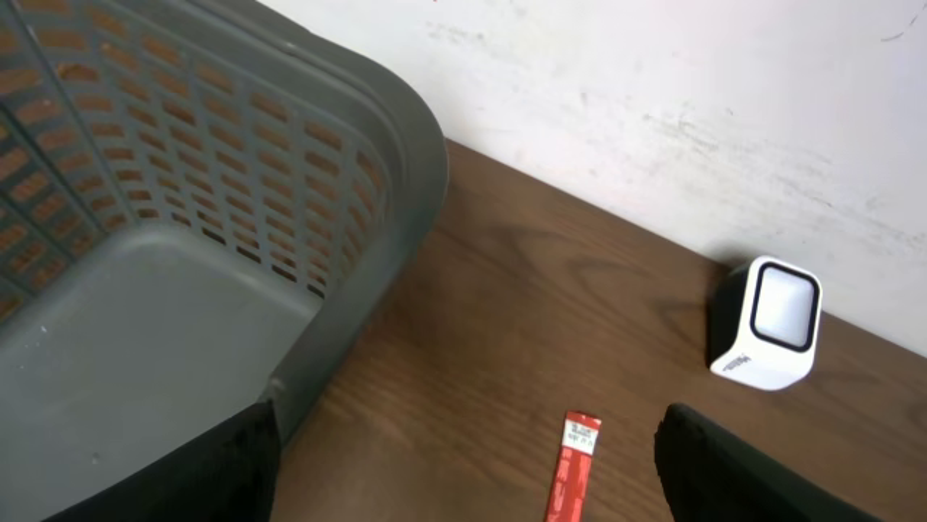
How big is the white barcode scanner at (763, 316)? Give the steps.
Actual size ≈ 14.0 cm
Endpoints: (754, 387), (771, 259)
Apparent size = √((771 - 754)² + (387 - 259)²) = 129 px
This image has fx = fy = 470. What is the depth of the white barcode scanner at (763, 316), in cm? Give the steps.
Depth = focal length · actual size / apparent size = 470 · 14.0 / 129 = 51.0 cm
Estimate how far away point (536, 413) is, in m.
0.45
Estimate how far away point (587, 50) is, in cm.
45.1
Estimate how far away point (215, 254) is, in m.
0.42
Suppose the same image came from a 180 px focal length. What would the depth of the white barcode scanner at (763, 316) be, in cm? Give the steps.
Depth = focal length · actual size / apparent size = 180 · 14.0 / 129 = 19.5 cm
